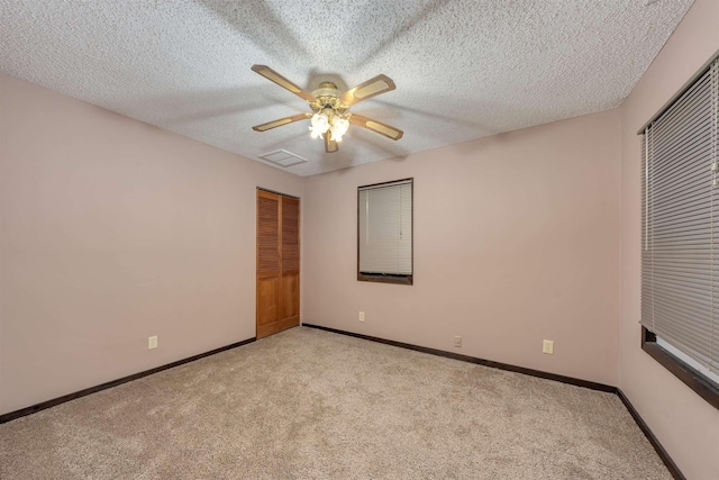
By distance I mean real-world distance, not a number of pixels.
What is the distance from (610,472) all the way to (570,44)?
8.18ft

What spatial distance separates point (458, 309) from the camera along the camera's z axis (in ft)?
10.4

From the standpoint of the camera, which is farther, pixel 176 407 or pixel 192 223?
pixel 192 223

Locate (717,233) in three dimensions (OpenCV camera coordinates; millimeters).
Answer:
(1641, -31, 1249)

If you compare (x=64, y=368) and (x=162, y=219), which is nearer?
(x=64, y=368)

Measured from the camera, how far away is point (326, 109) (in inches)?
78.1

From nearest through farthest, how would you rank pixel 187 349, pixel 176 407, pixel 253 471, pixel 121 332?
pixel 253 471 < pixel 176 407 < pixel 121 332 < pixel 187 349

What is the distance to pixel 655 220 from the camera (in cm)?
179

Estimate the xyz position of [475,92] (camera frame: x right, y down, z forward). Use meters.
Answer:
(0.93, -1.18, 2.18)

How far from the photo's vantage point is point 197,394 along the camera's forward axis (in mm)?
2363

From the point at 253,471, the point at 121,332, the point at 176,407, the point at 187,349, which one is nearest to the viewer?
the point at 253,471

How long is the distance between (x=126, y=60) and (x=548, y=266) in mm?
3814

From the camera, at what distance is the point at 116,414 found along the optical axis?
2051mm

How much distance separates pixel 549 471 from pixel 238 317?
11.2 feet

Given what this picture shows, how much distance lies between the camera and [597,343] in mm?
2451

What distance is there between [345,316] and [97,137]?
3.41 m

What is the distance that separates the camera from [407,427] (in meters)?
1.93

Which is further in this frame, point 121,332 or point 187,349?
point 187,349

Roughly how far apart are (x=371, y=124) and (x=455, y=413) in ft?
7.64

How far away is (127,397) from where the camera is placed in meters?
2.29

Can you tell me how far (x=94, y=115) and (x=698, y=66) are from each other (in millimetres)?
4174

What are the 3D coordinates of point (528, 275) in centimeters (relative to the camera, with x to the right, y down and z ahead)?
(173, 37, 279)

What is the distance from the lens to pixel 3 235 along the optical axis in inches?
77.0
